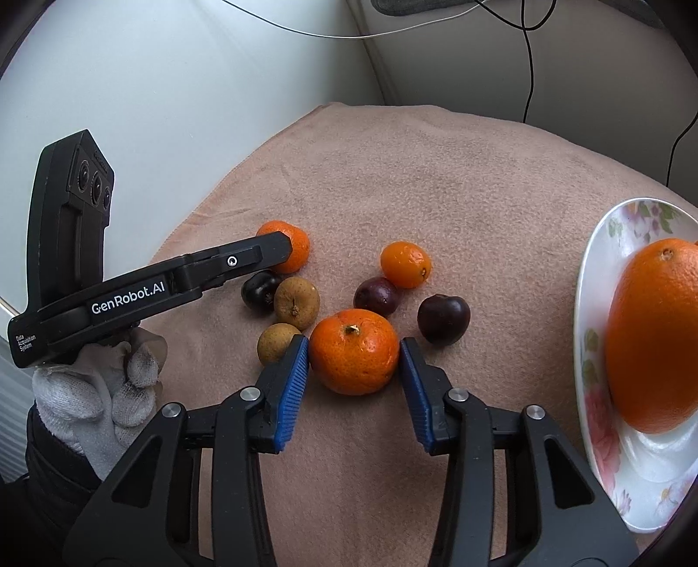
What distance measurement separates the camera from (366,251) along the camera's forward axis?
16.7cm

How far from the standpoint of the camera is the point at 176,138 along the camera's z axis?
218 mm

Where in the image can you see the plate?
[586, 349]

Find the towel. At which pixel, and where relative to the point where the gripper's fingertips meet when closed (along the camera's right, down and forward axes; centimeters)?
(479, 175), offset (9.2, -10.9, 3.9)

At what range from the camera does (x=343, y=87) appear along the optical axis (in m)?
0.353

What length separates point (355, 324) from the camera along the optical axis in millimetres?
110

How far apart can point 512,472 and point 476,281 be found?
98 mm

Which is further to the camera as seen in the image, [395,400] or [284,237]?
[284,237]

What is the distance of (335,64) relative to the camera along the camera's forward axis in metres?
0.321

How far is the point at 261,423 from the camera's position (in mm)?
68

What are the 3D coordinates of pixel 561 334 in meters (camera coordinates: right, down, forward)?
(0.102, 0.029, 0.098)

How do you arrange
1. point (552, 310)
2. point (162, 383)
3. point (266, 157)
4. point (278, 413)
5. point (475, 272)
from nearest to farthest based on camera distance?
1. point (278, 413)
2. point (552, 310)
3. point (475, 272)
4. point (162, 383)
5. point (266, 157)

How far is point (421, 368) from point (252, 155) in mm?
318

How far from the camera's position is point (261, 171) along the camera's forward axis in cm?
27.8

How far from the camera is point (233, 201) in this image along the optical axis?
26.4 centimetres

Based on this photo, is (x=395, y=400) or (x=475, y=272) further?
(x=475, y=272)

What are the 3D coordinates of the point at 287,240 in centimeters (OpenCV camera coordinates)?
(-3.7, -2.0, 15.3)

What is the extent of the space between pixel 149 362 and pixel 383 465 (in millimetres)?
138

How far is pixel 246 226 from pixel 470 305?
7.70 inches
